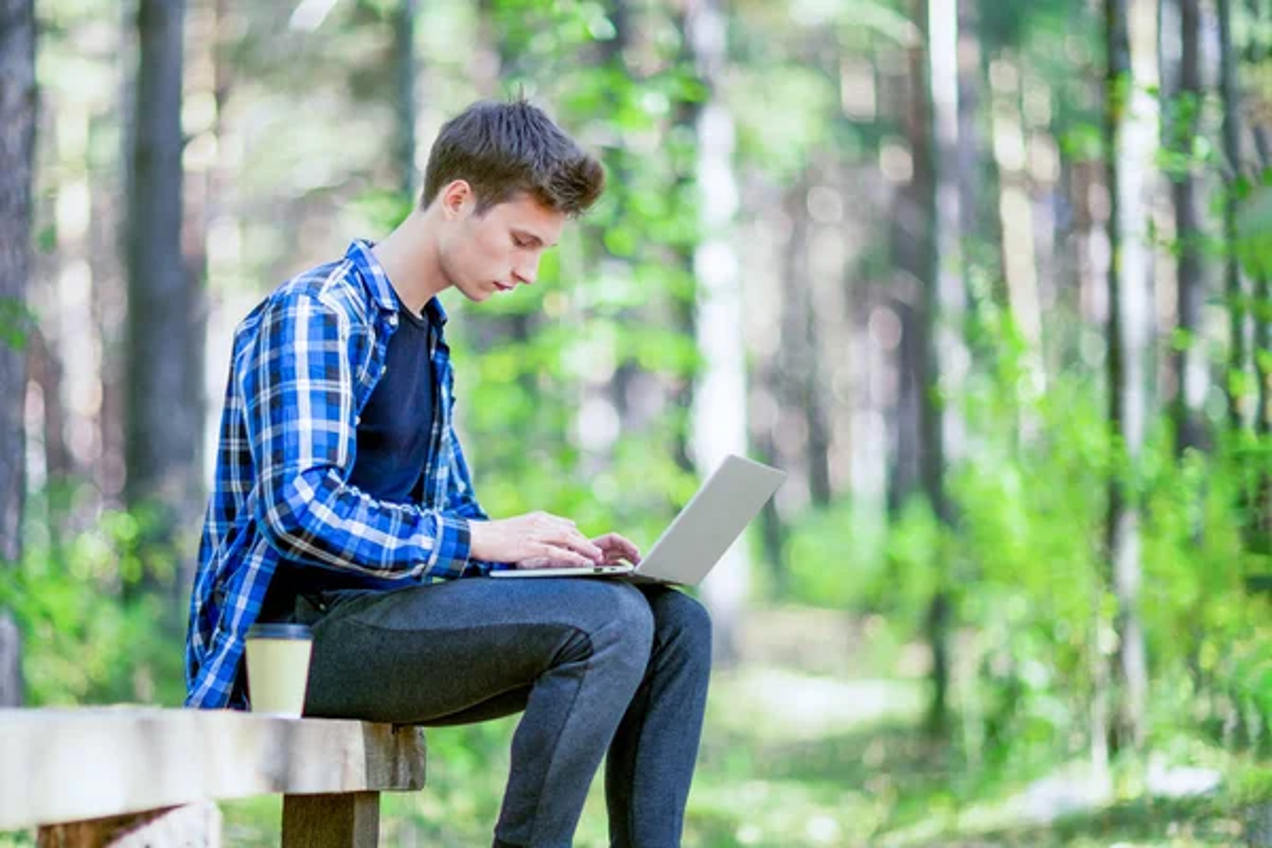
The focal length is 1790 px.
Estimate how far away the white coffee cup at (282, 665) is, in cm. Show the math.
Edge pixels: (278, 623), (278, 716)
Real span ≈ 16.7 cm
Apparent span = 716 - 623 = 93 px
Distance from the camera = focal length * real span / apparent span = 1790 * 16.7 / 93 = 321.4 cm
